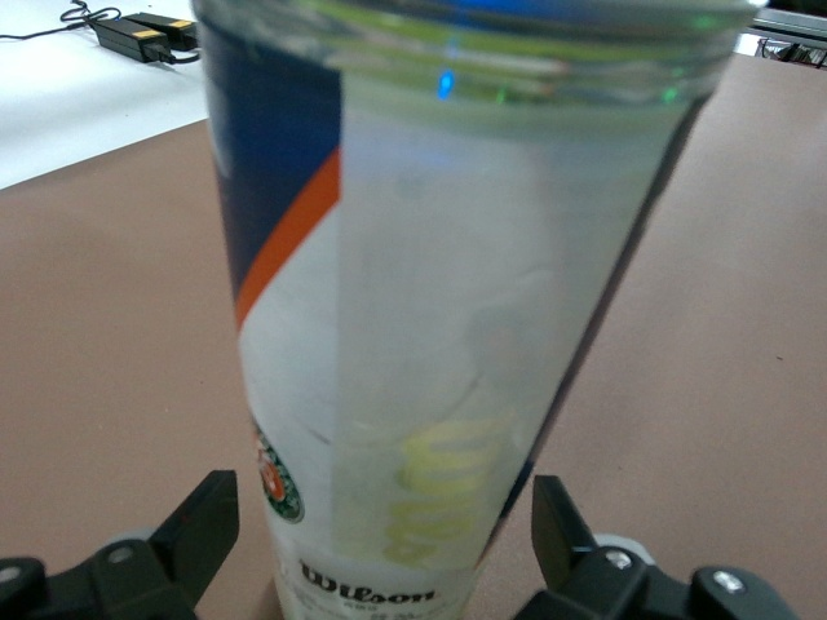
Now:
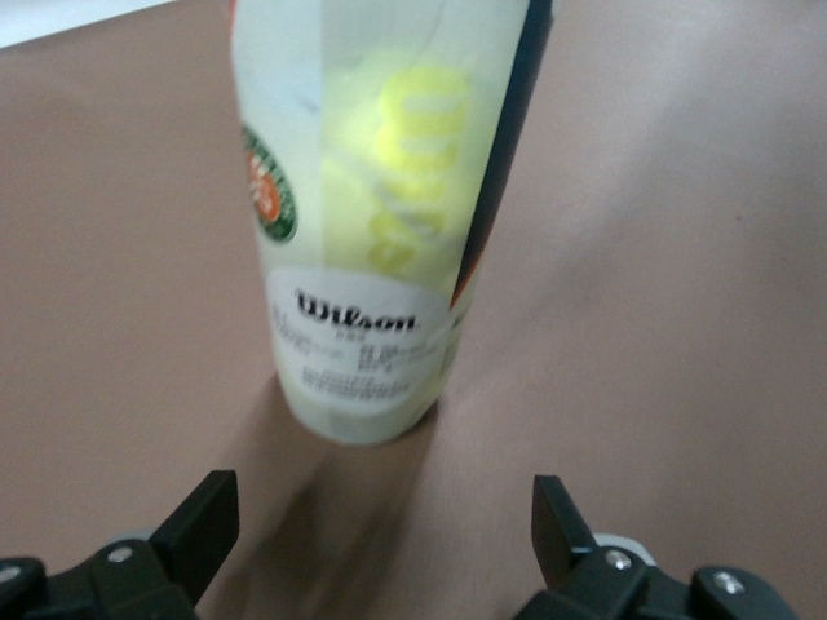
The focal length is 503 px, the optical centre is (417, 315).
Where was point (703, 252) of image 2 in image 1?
[744, 404]
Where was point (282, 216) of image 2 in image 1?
[287, 502]
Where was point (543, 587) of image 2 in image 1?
on the gripper
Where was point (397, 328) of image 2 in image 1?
[414, 600]
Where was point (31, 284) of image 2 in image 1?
[27, 453]
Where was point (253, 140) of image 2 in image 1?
[258, 429]
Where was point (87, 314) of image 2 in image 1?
[81, 491]
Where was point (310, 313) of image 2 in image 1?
[315, 582]
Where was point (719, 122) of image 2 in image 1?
[747, 241]
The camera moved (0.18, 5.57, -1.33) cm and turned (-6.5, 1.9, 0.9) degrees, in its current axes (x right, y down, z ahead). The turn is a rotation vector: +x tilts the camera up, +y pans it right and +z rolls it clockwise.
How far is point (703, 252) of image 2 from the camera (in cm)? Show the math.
Match in image 1: (744, 404)
Lens distortion: small
Corrected for the turn = (744, 404) rotated by (6.5, -1.9, -0.9) degrees = (718, 340)
Disparity in y = 340 - 252 = 88 px
Pixels from centre = 340 - 315 = 25 px
Depth = (focal length * move down - pixels from centre * move ahead) / disparity = (503 * 5.57 - 25 * (-1.33)) / 88 = (2801.71 - (-33.25)) / 88 = 2834.96 / 88 = 32.2 cm
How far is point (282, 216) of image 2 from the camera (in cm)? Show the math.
Match in image 1: (287, 502)
Lens distortion: small
Corrected for the turn = (287, 502) rotated by (6.5, -1.9, -0.9) degrees = (276, 443)
Disparity in y = 443 - 216 = 227 px
Pixels from centre = 443 - 315 = 128 px
Depth = (focal length * move down - pixels from centre * move ahead) / disparity = (503 * 5.57 - 128 * (-1.33)) / 227 = (2801.71 - (-170.24)) / 227 = 2971.95 / 227 = 13.1 cm
